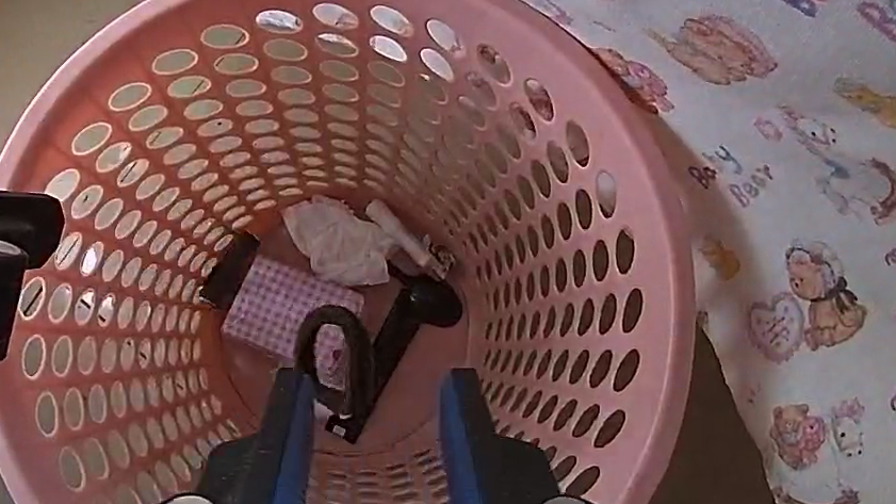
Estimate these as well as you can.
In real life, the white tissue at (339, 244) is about 7.7 cm long.
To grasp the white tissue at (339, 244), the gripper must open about 4.4 cm.
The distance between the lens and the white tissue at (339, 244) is 40.3 cm.
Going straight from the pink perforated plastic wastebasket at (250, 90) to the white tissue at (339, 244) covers 14.8 cm.
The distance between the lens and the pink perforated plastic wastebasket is 27.7 cm.
